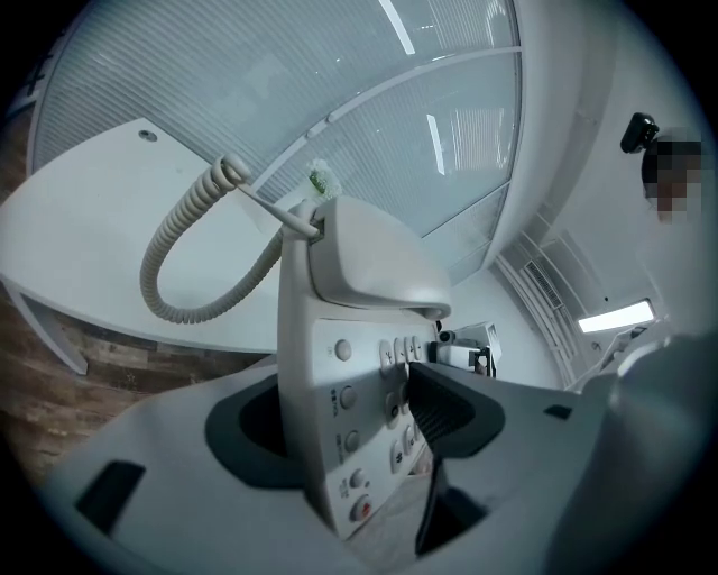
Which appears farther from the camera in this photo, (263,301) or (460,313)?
(460,313)

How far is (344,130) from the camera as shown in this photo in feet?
1.643

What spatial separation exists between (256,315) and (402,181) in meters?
0.880

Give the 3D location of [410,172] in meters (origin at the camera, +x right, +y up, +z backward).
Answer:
(0.258, 0.583, -0.754)

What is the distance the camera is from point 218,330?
8.99 inches

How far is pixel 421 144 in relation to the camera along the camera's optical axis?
25.05 inches

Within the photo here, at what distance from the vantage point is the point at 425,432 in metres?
0.070

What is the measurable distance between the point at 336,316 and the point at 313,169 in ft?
1.628

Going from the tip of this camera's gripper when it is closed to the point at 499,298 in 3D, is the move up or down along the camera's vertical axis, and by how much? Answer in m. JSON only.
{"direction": "down", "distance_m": 0.185}

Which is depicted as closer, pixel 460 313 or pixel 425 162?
pixel 425 162

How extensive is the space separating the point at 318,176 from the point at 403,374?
50.1cm

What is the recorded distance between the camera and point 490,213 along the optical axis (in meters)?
1.394

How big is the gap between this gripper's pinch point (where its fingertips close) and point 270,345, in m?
0.283

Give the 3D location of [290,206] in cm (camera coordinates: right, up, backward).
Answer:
(-20.6, 23.6, -45.3)

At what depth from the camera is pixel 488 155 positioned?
2.567 feet

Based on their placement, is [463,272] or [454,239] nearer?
[454,239]

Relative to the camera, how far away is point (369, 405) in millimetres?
67

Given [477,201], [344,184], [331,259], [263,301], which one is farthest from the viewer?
[477,201]

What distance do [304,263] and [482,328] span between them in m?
0.258

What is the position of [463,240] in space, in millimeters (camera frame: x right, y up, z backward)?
(1123, 486, -1625)

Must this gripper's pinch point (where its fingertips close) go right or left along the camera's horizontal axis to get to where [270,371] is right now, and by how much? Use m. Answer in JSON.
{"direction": "left", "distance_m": 0.048}

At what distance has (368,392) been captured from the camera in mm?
68

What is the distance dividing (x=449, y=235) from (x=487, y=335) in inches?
57.64

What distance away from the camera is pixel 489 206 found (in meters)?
1.266

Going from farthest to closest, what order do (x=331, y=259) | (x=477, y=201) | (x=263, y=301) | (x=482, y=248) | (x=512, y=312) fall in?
1. (x=512, y=312)
2. (x=482, y=248)
3. (x=477, y=201)
4. (x=263, y=301)
5. (x=331, y=259)

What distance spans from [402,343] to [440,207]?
1252mm

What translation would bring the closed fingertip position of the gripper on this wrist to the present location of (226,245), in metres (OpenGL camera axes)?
(-0.315, 0.147, -0.215)
